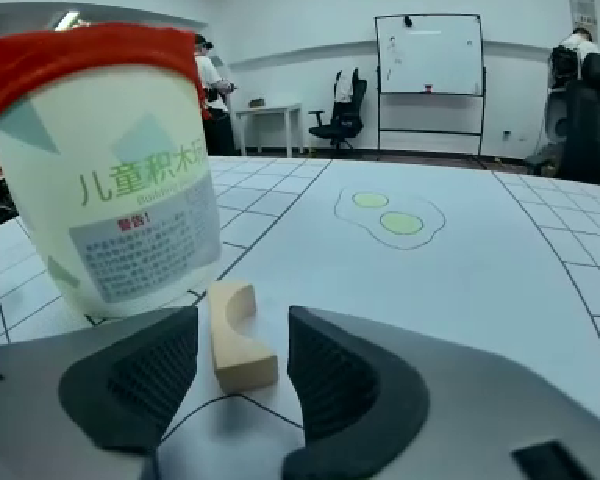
Distance of the chair seen at (x=338, y=116) from the lens? Tell me briefly.
269 cm, roughly.
How far off is the chair seen at (x=338, y=116) from the whiteboard seen at (x=427, y=53)? Tell me briefly.
The distance is about 125 cm.
For the spot at pixel (x=307, y=110) and the whiteboard seen at (x=427, y=53), whose distance to the camera is larger? Tell me briefly.
The spot at pixel (x=307, y=110), by depth.
what is distance of the spot at pixel (x=178, y=100) to the camera
Tell me briefly.
Close to 12 cm.
The spot at pixel (x=149, y=216) from the spot at pixel (x=178, y=100), distance? Tell me briefly.
8 cm or so.
